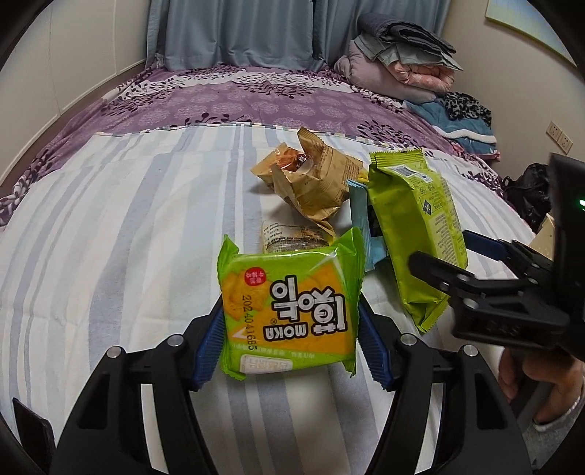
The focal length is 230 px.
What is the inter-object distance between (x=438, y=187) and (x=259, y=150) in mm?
256

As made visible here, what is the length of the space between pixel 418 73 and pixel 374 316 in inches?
55.66

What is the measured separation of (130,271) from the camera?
159 millimetres

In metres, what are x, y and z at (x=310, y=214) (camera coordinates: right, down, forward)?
(0.018, -0.022, 0.197)

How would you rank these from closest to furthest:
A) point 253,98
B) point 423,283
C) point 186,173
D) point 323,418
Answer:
point 323,418 → point 423,283 → point 186,173 → point 253,98

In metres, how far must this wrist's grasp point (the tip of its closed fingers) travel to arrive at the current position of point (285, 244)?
0.052

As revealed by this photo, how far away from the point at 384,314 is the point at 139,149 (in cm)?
49.9

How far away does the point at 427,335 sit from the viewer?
0.526 feet

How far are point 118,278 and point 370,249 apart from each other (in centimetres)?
21.8

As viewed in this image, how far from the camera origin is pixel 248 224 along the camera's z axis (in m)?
0.213

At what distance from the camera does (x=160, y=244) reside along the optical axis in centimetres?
18.3

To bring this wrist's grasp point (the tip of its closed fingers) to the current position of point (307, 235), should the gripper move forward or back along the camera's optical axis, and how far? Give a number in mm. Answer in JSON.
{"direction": "forward", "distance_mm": 52}

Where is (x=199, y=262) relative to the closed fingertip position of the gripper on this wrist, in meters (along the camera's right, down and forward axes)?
(-0.076, -0.015, 0.047)

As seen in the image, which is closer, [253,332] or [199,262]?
[253,332]

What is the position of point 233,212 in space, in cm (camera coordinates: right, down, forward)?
(-5.7, -2.7, 22.1)

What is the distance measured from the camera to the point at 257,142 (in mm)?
437

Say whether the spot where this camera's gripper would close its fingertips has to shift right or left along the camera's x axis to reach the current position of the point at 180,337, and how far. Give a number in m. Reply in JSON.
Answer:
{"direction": "left", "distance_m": 0.042}

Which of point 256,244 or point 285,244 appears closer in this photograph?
point 285,244

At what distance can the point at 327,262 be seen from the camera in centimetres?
10.0

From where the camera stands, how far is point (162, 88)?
665 millimetres

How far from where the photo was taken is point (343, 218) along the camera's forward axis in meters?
0.238

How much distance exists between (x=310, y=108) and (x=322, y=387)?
0.748 metres

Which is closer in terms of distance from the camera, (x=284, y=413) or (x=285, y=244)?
(x=284, y=413)

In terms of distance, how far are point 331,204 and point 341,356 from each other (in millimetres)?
130

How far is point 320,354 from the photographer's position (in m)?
0.094

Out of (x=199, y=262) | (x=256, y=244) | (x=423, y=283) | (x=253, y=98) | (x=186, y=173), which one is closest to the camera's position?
(x=423, y=283)

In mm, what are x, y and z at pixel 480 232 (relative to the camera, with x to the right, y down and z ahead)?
(312, -11, 270)
